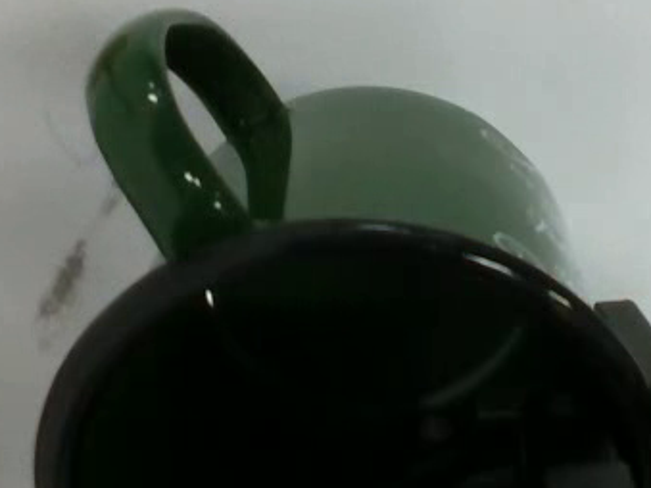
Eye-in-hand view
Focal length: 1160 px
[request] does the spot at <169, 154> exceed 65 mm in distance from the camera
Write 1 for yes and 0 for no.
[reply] 1
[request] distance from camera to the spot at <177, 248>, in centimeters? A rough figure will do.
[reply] The camera is separated from the spot at <177, 248> by 15 cm.
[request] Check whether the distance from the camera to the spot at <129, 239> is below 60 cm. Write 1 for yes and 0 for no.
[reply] 1
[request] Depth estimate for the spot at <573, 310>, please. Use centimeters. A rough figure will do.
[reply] The spot at <573, 310> lies at roughly 15 cm from the camera.
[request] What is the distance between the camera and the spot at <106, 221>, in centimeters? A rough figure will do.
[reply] Measured from the camera, the spot at <106, 221> is 28 cm away.
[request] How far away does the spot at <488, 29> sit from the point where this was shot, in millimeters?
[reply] The spot at <488, 29> is at a depth of 267 mm.
